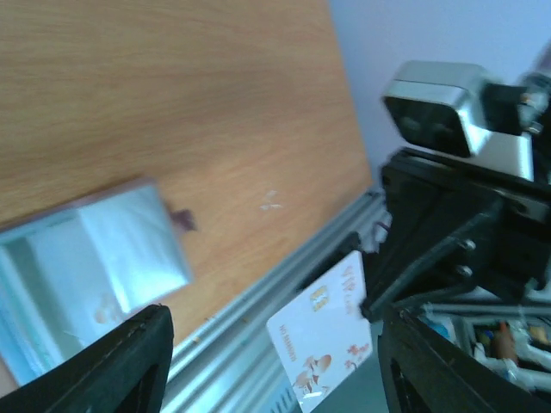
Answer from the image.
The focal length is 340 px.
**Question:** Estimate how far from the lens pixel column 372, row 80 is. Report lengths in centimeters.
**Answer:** 70

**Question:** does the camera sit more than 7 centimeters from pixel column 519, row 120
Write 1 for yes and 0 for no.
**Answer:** 1

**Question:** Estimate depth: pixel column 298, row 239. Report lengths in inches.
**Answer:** 19

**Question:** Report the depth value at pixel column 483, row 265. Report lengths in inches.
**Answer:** 7

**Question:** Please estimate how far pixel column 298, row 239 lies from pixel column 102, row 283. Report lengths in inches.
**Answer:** 11

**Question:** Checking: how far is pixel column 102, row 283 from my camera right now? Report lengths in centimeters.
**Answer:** 25

